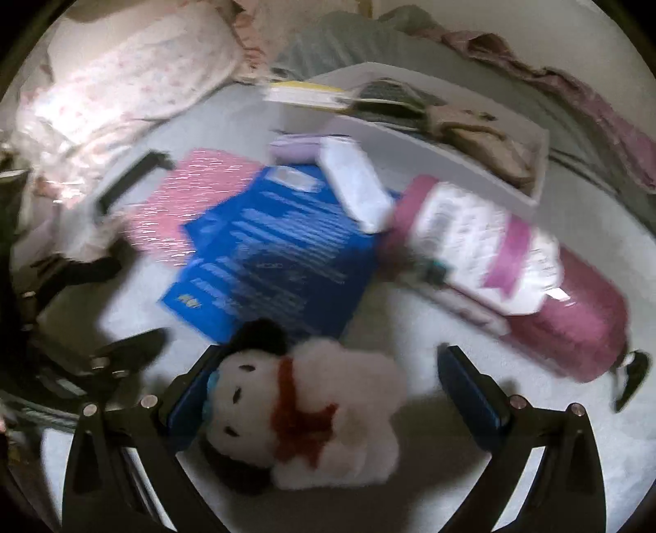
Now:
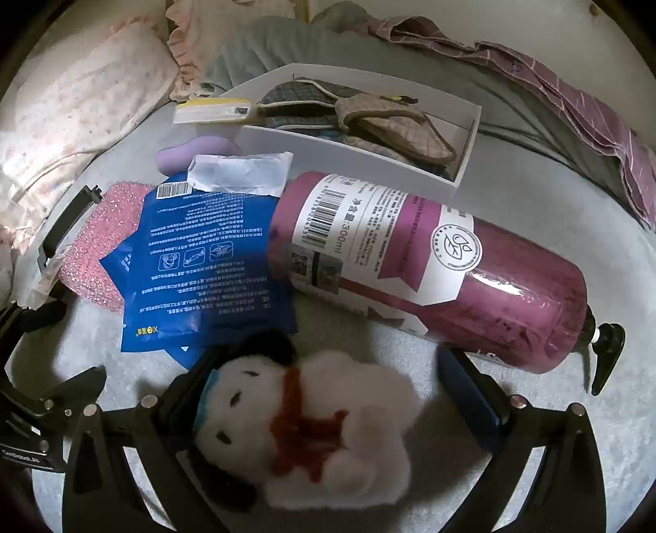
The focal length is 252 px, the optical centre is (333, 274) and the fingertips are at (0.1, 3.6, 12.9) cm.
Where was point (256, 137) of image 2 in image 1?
[353, 129]
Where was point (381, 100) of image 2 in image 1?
[466, 114]
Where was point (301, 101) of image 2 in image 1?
[396, 101]
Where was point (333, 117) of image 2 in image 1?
[420, 122]
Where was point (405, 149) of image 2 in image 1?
[490, 164]
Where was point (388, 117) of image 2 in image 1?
[475, 132]
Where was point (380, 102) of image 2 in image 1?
[466, 116]
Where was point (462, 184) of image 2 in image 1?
[539, 206]
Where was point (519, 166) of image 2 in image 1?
[574, 192]
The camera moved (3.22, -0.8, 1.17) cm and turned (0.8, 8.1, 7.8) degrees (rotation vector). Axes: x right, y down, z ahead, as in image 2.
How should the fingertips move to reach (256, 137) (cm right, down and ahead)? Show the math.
Match in image 1: (353, 129)
Lens distortion: too large to triangulate
Estimated depth ≈ 16.3 cm
Right of the camera ≈ -5.8 cm
Down from the camera ≈ -10.4 cm
Offset = (right, down, depth) - fingertips = (-5.8, -10.4, 16.3) - (0.1, 3.6, 12.9) = (-5.9, -14.0, 3.4) cm
Between the fingers? no
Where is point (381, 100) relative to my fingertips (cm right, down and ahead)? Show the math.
Match in image 1: (466, 114)
Lens distortion: too large to triangulate
Estimated depth ≈ 16.0 cm
Right of the camera ≈ 3.7 cm
Down from the camera ≈ -13.6 cm
Offset = (right, down, depth) - fingertips = (3.7, -13.6, 16.0) - (0.1, 3.6, 12.9) = (3.6, -17.2, 3.1) cm
Between the fingers? no
